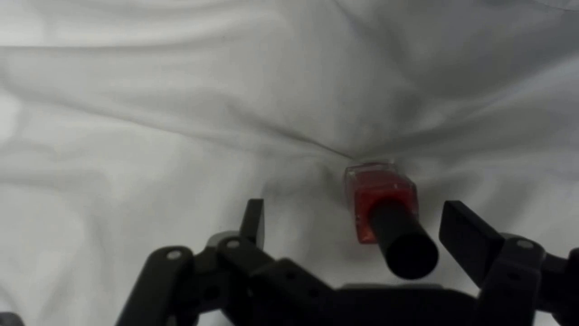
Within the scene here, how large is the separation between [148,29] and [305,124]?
0.095 meters

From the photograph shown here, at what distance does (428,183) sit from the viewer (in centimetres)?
17.9

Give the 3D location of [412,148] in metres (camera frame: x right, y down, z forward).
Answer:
(0.064, -0.009, 0.176)

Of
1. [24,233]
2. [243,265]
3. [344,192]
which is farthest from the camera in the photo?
[24,233]

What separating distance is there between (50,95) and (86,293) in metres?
0.121

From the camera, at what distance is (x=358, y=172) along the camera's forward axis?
0.165 metres

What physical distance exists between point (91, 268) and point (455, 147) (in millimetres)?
223

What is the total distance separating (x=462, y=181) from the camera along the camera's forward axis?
0.177 meters

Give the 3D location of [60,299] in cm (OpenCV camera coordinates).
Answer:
(-14.6, 8.5, 20.9)

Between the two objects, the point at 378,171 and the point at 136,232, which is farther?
the point at 136,232

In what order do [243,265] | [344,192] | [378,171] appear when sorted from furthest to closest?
[344,192] > [378,171] > [243,265]

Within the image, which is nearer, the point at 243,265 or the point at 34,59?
the point at 243,265

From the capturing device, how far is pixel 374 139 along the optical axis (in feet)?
0.579

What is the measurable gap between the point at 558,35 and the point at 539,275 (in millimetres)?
131

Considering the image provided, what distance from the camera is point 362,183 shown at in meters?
0.147

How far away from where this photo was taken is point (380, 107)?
0.567ft

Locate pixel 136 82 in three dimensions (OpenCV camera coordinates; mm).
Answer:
(-83, -44, 178)

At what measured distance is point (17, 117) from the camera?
0.615ft

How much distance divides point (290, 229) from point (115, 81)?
125 mm

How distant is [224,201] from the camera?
18.9cm

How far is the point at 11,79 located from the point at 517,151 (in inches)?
10.80

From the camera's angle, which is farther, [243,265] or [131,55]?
[131,55]

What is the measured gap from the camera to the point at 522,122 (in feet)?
0.555
